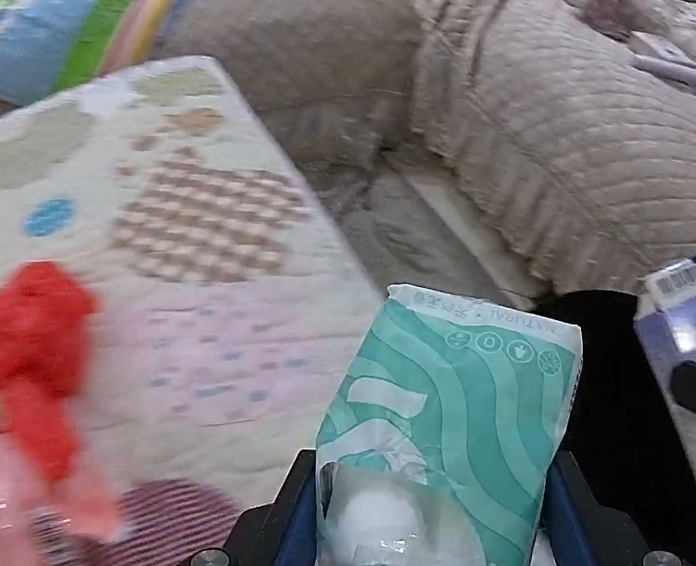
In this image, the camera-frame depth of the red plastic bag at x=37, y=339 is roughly 21.4cm.
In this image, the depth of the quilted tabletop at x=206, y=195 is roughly 33.7cm.
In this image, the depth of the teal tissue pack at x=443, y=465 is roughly 10.4cm.
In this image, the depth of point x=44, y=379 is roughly 21.0cm.
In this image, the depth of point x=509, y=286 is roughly 97.4cm.
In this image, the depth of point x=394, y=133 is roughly 118.2cm.
